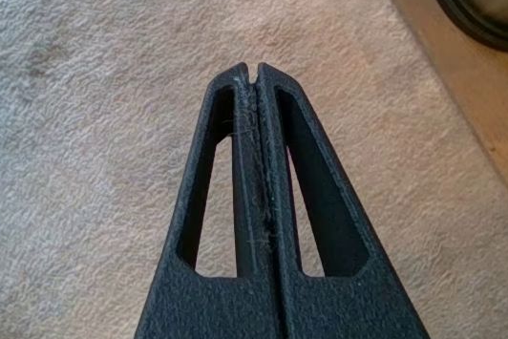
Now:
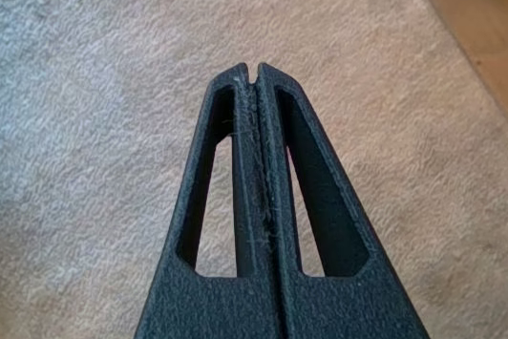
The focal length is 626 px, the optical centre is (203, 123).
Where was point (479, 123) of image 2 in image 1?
[491, 217]
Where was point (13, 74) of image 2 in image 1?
out of view
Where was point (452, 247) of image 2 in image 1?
out of view
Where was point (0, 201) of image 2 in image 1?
out of view
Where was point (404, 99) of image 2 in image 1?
[412, 191]
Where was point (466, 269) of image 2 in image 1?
out of view
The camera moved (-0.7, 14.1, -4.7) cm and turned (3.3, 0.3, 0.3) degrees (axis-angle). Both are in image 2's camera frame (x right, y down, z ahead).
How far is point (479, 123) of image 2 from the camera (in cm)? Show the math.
Same point in image 1: (491, 217)
Lens distortion: small
Corrected for the turn = (491, 217) rotated by (-3.3, -0.3, -0.3) degrees = (491, 252)
Shift in y = 252 - 123 = 129 px
Pixels from centre = 252 - 123 = 129 px
Depth = (focal length * move down - pixels from centre * move ahead) / shift = (626 * 14.1 - 129 * (-4.7)) / 129 = (8826.6 - (-606.3)) / 129 = 9432.9 / 129 = 73.1 cm
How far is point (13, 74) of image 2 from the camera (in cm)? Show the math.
Same point in image 1: out of view, so can't triangulate
Depth by eye: about 71.9 cm
